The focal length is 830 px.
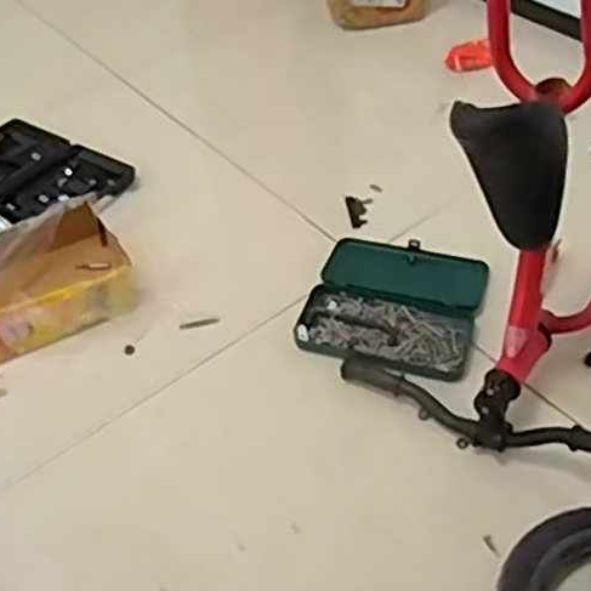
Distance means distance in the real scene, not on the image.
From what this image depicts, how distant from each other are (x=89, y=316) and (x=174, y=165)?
0.420 m

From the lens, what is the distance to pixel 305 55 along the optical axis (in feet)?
6.027

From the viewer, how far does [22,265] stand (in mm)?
1317

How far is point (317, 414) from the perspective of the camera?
112.1 centimetres

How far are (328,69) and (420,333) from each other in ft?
2.605

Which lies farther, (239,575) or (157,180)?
(157,180)

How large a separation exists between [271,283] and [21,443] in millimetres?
436

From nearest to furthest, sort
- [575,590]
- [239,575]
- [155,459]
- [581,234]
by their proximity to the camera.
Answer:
[575,590] < [239,575] < [155,459] < [581,234]

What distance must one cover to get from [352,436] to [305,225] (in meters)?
0.450

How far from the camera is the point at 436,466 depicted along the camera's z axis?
1.055m

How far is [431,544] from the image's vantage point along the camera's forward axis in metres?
0.994

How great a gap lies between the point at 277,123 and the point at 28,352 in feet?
2.234

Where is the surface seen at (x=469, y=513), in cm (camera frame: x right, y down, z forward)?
(21.0, 26.3, 101.5)

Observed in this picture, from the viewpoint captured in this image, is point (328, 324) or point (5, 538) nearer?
point (5, 538)

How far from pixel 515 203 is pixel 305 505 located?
449 mm

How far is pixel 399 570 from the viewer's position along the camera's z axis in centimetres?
97.4

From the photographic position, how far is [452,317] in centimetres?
121.8

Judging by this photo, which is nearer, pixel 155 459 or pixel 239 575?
pixel 239 575

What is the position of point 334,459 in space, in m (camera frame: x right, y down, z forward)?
(0.050, 0.209, 1.072)

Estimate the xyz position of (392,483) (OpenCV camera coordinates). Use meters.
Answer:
(0.121, 0.232, 1.040)

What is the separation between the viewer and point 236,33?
198.0 centimetres

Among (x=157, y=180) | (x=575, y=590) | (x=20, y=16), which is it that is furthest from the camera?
(x=20, y=16)

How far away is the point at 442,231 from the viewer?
135.3cm
